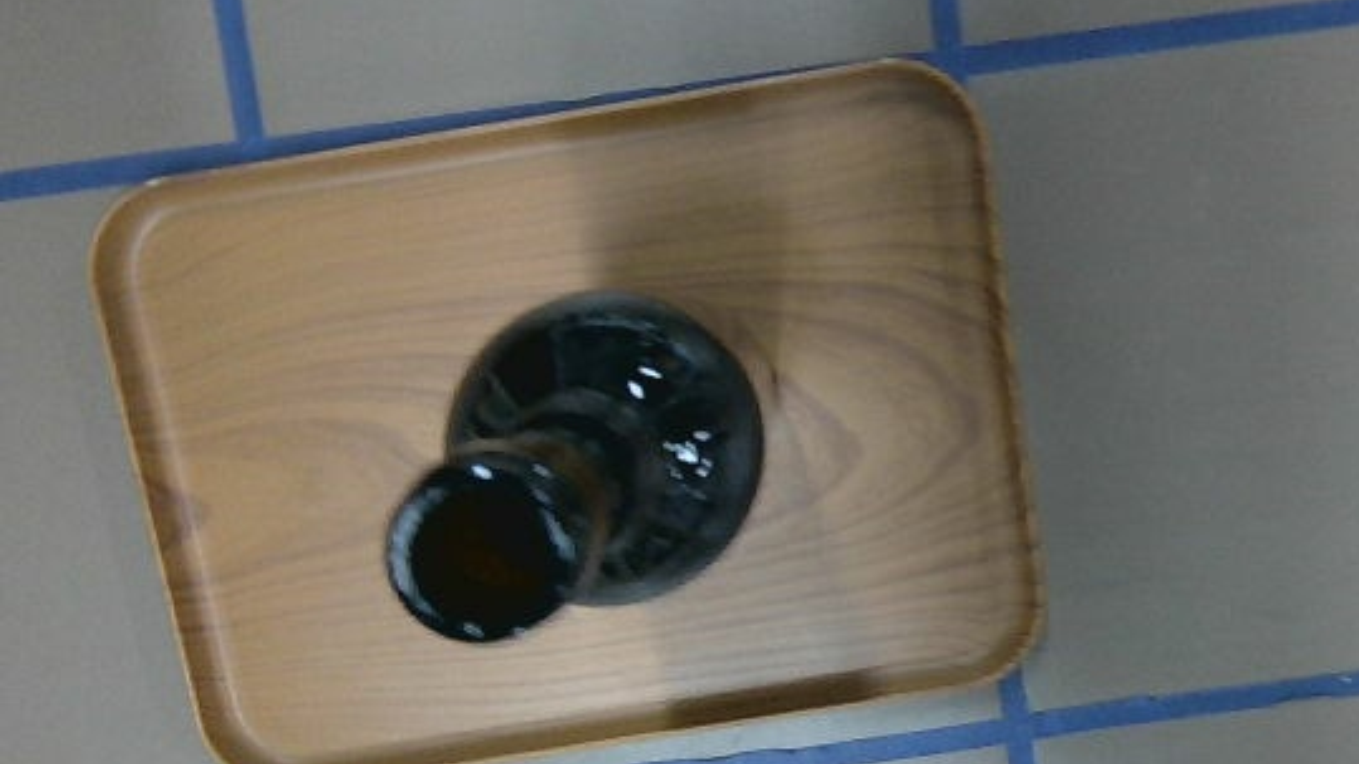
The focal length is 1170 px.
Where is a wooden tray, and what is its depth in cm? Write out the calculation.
Position in the image: (298, 306)
Endpoints: (148, 497), (1009, 358)
Size in the image = sqrt((1009 - 148)**2 + (497 - 358)**2) = 872 px
Actual size ~ 31.0 cm
Distance = focal length * actual size / size in the image = 1170 * 31.0 / 872 = 41.6 cm
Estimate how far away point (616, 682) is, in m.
0.429
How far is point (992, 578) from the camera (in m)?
0.422
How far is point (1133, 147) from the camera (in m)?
0.405
